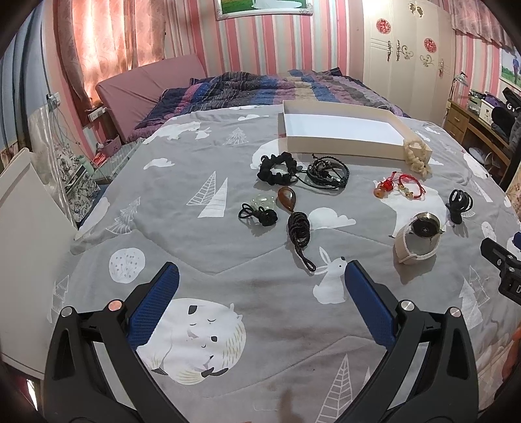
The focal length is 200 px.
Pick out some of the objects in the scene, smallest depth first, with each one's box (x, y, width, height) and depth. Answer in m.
watch: [394, 212, 49, 53], 0.189 m
black coiled cable: [288, 212, 29, 60], 0.225 m
red bracelet: [373, 171, 53, 28], 0.268 m
beige scrunchie: [403, 139, 28, 39], 0.284 m
black scrunchie: [257, 152, 41, 33], 0.291 m
white cardboard box: [283, 100, 138, 60], 0.427 m
striped blanket: [129, 70, 276, 72], 1.610 m

